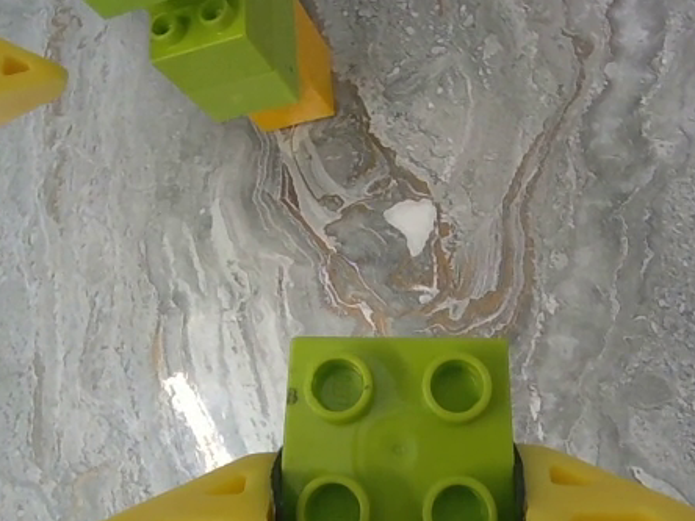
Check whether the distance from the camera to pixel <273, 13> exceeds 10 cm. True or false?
true
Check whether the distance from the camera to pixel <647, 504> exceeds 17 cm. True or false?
false
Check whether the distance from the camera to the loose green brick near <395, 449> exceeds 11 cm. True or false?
false
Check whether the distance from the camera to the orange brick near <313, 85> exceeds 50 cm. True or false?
false
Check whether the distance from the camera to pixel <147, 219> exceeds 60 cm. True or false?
false
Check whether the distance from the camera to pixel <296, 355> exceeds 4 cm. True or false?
true
